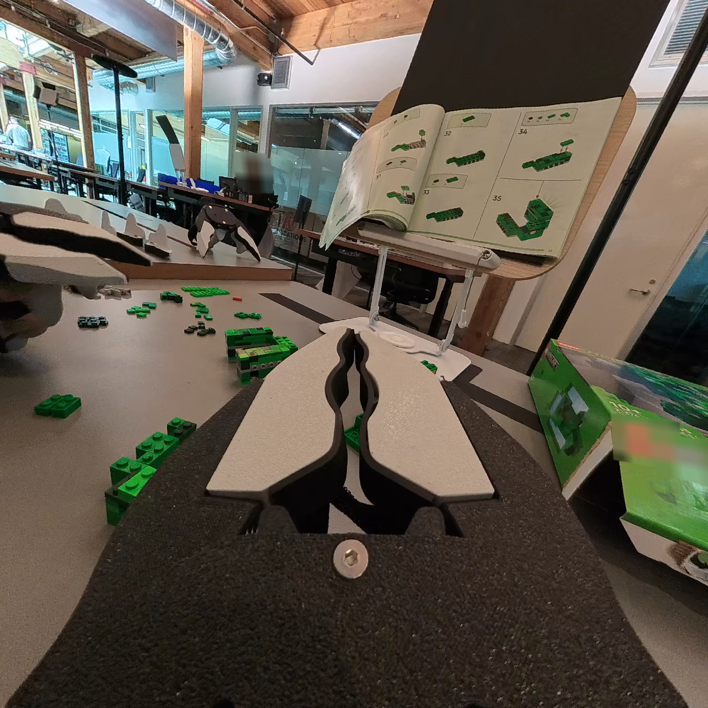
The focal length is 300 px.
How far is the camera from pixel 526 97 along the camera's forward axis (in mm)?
363

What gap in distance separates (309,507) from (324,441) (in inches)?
0.65

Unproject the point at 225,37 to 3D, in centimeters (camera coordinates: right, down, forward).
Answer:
(-165.1, -408.3, 382.6)

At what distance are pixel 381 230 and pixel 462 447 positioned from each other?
413 mm

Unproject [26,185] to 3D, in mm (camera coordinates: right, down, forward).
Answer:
(-2200, -1134, 1996)

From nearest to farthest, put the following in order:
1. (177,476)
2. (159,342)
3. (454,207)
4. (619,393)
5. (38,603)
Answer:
1. (177,476)
2. (38,603)
3. (619,393)
4. (159,342)
5. (454,207)

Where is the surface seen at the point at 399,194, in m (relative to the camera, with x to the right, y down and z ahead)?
(0.057, -0.201, 0.375)

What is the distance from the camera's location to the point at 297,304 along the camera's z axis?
594 millimetres

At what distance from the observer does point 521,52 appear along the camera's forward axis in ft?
1.215

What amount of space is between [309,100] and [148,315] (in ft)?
18.476

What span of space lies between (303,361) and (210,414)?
17.5 cm

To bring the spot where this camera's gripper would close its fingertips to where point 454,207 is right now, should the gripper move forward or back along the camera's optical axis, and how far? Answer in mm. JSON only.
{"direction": "forward", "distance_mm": 245}

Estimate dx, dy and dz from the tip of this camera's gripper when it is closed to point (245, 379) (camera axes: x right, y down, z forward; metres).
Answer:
(-0.103, 0.034, 0.139)

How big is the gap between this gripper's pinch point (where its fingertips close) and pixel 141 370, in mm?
235

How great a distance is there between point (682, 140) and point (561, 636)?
4.077 meters

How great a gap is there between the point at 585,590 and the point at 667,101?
5.346 ft

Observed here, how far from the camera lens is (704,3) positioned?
7.373ft

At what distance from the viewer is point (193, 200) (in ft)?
9.891

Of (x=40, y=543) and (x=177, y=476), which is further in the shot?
(x=40, y=543)

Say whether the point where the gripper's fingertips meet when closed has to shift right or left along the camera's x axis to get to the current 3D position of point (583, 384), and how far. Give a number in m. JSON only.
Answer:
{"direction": "right", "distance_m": 0.218}

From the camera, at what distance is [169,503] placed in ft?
0.200

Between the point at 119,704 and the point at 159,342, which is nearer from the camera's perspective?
the point at 119,704

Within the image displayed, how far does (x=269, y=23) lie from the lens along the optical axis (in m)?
4.433

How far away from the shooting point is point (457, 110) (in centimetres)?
40.3

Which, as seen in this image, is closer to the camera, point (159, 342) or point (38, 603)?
point (38, 603)

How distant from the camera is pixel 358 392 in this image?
32.4cm

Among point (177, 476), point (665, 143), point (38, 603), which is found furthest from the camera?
point (665, 143)
